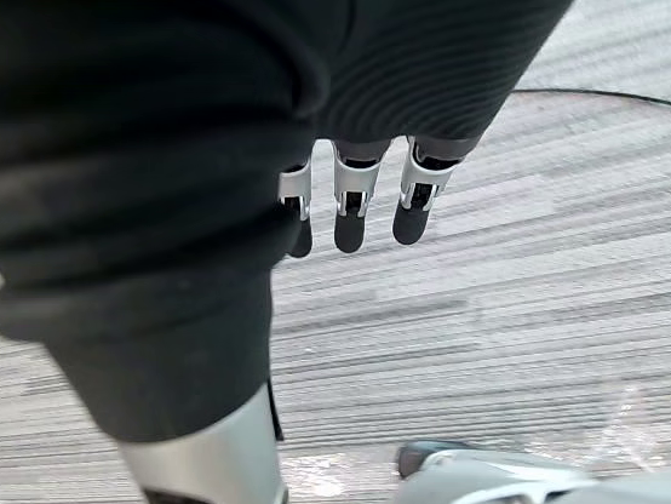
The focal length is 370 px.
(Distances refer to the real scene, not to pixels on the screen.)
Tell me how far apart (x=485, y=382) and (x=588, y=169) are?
33.6cm

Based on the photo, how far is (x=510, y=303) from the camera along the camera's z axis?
0.51 metres

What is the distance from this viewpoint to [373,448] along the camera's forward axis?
0.49 metres

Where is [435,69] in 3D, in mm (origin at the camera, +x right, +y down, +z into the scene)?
(19, -35, 75)

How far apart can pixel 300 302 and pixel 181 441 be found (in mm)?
542

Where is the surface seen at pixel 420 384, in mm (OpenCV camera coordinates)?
(118, 184, 503)

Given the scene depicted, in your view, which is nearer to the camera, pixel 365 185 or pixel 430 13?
pixel 430 13

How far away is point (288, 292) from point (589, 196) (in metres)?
0.46

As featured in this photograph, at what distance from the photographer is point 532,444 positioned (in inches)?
17.72

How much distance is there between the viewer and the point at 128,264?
49 millimetres

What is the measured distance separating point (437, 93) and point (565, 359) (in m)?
0.50

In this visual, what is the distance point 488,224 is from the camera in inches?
21.86

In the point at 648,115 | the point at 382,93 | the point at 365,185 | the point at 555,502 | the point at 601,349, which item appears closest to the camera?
the point at 382,93

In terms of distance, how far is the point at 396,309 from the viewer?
549 millimetres

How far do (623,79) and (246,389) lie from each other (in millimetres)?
731

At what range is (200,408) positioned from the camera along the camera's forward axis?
5.9 centimetres

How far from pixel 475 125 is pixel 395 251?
1.578ft

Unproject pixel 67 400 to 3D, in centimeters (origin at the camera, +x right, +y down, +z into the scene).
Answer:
(-51.5, 28.5, 66.9)

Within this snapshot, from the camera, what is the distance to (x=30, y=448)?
65.7 cm

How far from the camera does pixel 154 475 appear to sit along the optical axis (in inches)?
2.32

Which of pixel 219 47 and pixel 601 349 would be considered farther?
pixel 601 349

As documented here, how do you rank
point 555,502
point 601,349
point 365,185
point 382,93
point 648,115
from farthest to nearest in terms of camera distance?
point 648,115 > point 601,349 > point 555,502 > point 365,185 > point 382,93

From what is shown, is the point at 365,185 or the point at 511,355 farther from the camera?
the point at 511,355
